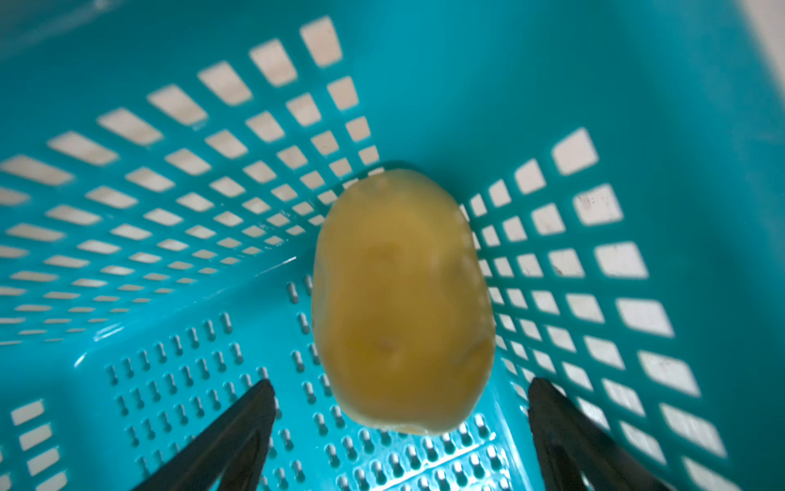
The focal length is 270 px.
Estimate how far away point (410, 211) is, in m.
0.088
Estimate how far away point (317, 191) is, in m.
0.102
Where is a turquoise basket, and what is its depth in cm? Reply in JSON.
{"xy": [170, 170], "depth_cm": 6.9}
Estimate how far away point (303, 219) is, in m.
0.115
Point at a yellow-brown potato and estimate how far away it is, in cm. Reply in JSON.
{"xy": [404, 298], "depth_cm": 8.5}
